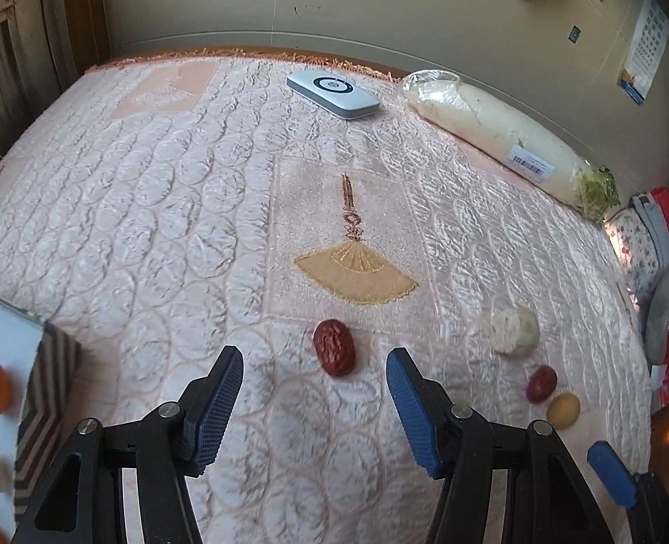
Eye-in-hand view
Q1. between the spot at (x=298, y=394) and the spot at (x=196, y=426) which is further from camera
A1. spot at (x=298, y=394)

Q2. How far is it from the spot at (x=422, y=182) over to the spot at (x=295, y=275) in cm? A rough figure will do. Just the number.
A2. 14

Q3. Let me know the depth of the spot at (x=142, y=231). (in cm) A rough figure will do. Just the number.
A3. 16

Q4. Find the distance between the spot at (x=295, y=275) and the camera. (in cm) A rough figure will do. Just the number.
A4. 17

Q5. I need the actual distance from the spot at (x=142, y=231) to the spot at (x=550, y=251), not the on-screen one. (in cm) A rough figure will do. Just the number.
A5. 35

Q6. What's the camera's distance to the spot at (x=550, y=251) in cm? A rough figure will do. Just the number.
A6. 24

